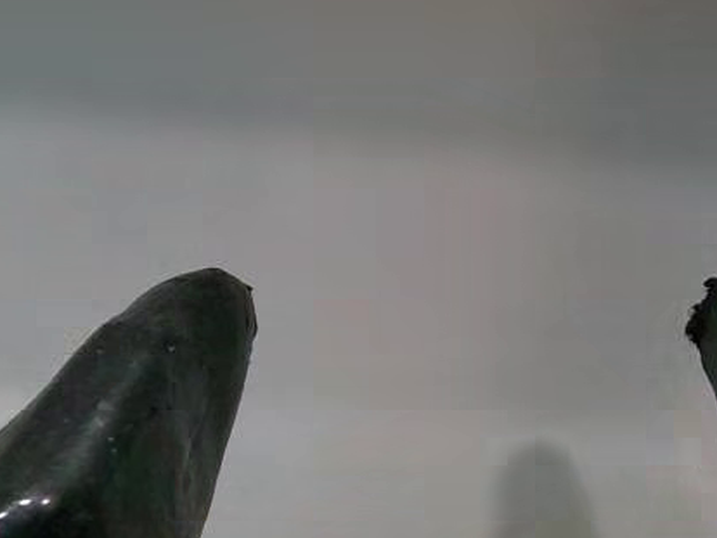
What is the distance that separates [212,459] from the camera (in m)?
0.086

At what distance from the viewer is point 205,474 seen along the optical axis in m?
0.083

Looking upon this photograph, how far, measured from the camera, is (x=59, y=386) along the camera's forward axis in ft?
0.228

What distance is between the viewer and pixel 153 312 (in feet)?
0.263

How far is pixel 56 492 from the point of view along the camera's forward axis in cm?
5.8

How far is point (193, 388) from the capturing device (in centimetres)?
7.7

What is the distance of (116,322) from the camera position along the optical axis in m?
0.080

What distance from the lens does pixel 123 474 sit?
63 mm

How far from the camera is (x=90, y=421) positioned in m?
0.064

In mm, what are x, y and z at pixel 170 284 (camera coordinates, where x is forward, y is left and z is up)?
(90, 23, -2)

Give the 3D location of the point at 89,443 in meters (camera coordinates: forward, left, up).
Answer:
(0.062, 0.023, -0.015)

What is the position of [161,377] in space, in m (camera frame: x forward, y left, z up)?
(0.072, 0.019, -0.011)
